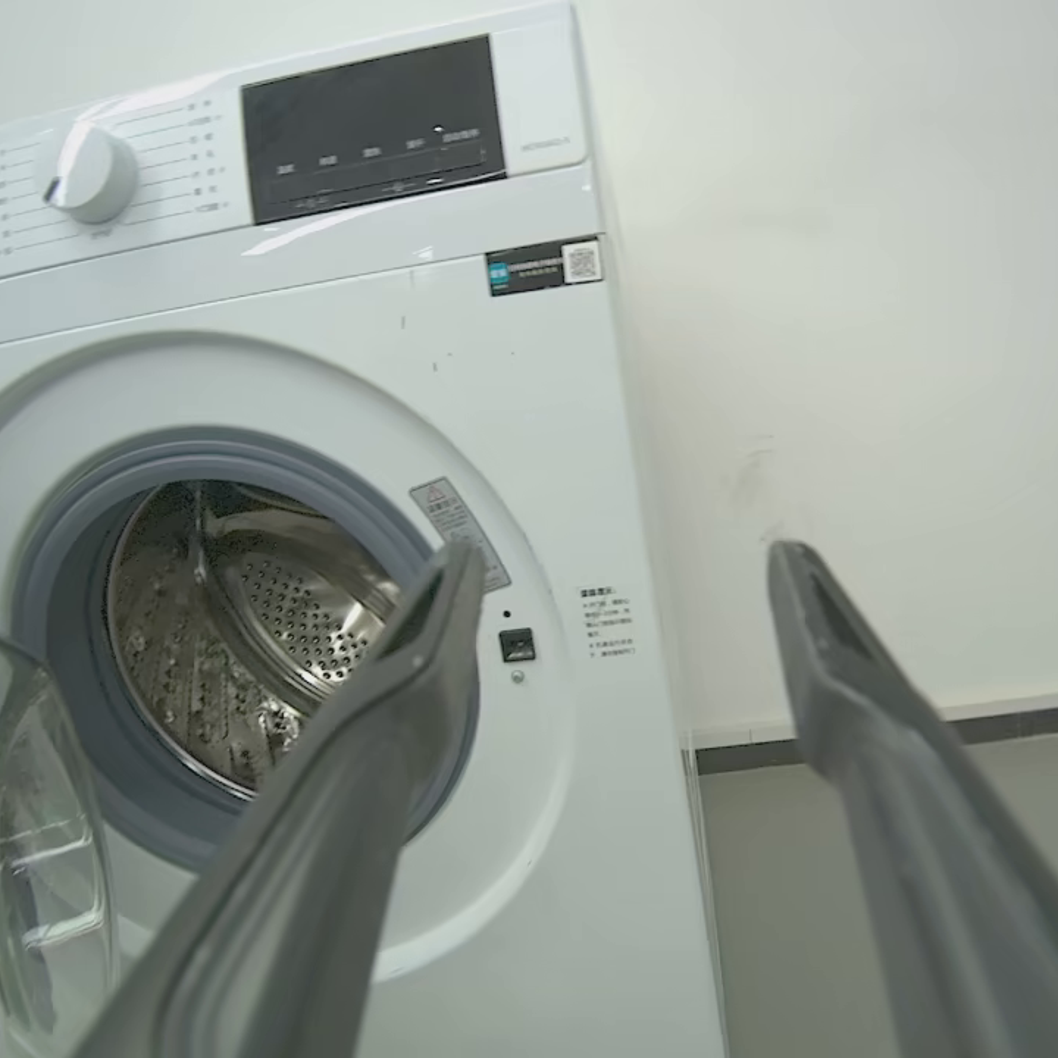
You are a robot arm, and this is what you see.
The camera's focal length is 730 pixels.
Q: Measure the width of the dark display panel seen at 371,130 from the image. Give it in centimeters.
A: 8.0
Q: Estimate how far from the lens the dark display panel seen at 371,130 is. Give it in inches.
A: 16.2
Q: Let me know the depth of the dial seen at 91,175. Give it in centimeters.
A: 41.4
